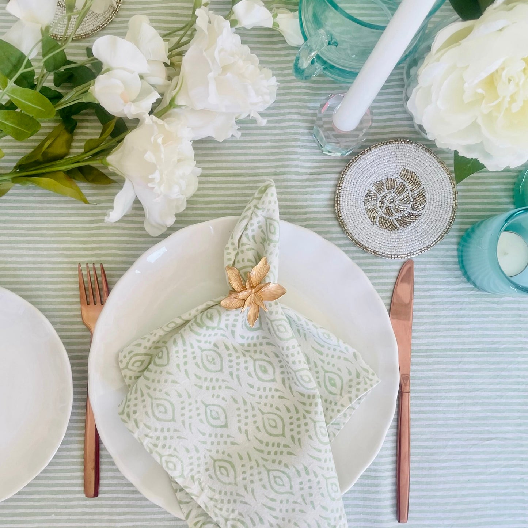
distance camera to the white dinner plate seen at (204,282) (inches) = 23
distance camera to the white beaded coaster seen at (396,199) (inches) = 23
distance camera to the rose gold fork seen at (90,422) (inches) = 22
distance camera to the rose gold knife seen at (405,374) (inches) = 23
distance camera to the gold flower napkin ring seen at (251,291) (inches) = 20
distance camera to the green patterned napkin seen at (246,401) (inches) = 21
